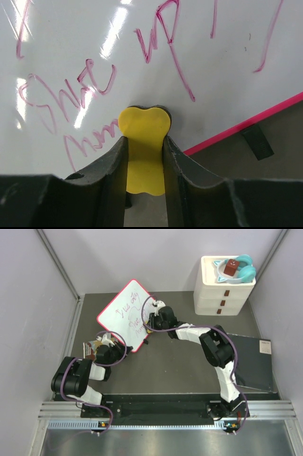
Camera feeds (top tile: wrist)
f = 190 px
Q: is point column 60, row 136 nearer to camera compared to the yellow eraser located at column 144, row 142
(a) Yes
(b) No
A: (b)
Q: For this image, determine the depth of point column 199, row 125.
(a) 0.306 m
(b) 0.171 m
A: (b)
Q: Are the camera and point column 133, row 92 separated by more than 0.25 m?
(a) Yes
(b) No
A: (b)
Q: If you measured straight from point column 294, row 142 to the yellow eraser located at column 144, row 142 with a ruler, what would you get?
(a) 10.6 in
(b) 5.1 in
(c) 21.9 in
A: (b)
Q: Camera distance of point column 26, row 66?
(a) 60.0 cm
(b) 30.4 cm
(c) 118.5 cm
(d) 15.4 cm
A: (d)
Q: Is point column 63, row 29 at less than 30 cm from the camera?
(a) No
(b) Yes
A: (b)
